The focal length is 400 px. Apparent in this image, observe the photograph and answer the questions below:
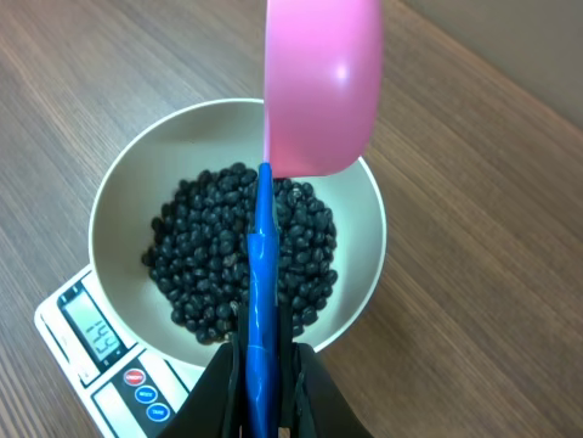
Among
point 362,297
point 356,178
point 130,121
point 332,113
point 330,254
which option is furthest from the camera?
point 130,121

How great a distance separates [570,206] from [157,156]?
34.5cm

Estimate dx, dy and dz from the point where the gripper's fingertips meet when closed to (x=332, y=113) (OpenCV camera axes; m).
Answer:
(0.017, -0.064, 0.017)

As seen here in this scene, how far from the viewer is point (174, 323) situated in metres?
0.25

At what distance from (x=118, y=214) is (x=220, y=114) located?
92mm

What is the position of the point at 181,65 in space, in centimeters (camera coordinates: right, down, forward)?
(-11.3, -15.7, 39.5)

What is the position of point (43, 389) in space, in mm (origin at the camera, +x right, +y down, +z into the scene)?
(-180, 124, 273)

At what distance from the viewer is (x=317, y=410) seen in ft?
0.21

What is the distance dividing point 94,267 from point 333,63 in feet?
0.55

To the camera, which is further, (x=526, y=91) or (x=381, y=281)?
(x=526, y=91)

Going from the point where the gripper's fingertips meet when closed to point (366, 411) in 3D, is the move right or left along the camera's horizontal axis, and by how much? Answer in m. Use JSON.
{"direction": "right", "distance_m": 0.058}

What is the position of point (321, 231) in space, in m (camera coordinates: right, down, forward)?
(0.020, 0.009, 0.278)

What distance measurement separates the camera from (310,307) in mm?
257

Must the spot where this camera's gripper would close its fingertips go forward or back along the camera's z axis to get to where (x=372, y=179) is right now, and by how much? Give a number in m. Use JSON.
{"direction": "forward", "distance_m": 0.139}

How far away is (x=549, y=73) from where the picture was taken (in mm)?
385

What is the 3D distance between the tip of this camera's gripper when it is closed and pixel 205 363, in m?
0.13

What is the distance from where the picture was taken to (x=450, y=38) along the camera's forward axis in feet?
1.40

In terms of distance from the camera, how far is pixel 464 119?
384 millimetres

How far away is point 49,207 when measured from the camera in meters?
0.33

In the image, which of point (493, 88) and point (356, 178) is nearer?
point (356, 178)

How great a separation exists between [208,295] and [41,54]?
0.34 meters

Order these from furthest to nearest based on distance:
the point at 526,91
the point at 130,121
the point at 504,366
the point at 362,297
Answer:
the point at 526,91
the point at 130,121
the point at 504,366
the point at 362,297

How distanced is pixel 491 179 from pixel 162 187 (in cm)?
28.2

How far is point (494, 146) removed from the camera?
37.3 cm

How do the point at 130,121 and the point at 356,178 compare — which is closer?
the point at 356,178

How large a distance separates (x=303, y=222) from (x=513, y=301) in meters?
0.18

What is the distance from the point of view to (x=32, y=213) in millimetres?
325
